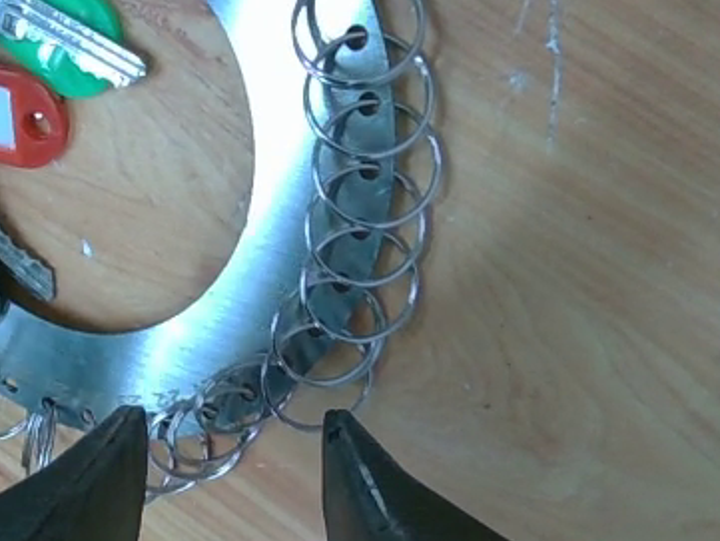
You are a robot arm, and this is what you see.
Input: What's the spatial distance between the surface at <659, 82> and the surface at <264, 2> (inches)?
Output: 2.7 inches.
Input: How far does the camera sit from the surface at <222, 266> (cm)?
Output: 16.4 centimeters.
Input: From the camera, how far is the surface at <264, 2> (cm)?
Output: 14.2 centimeters.
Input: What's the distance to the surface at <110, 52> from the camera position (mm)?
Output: 151 millimeters.
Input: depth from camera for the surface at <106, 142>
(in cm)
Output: 16.3 centimeters.
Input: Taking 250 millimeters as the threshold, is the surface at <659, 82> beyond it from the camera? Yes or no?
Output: No.
